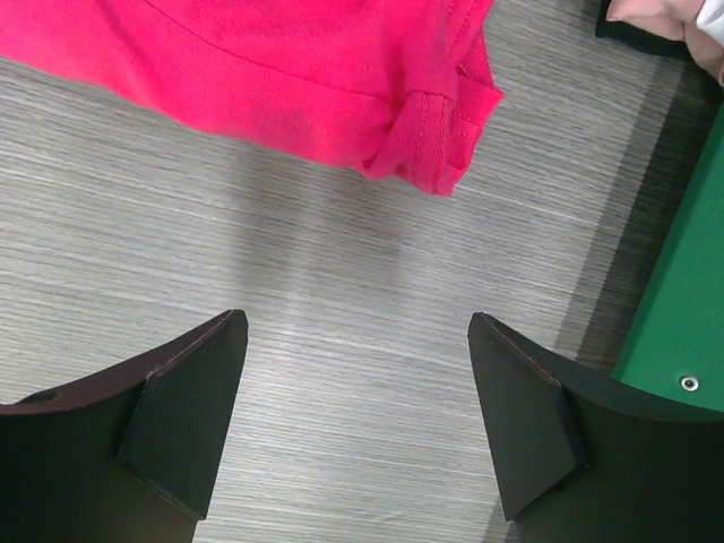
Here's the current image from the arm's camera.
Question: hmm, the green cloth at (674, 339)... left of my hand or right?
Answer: Right.

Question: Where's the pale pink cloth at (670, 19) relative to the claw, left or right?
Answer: Right.

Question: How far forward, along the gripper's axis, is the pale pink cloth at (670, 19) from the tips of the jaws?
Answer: 10.8 cm.

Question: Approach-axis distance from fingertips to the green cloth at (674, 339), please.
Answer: 1.8 cm.

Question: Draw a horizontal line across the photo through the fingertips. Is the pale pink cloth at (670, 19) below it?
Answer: No.

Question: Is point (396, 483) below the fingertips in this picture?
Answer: Yes.

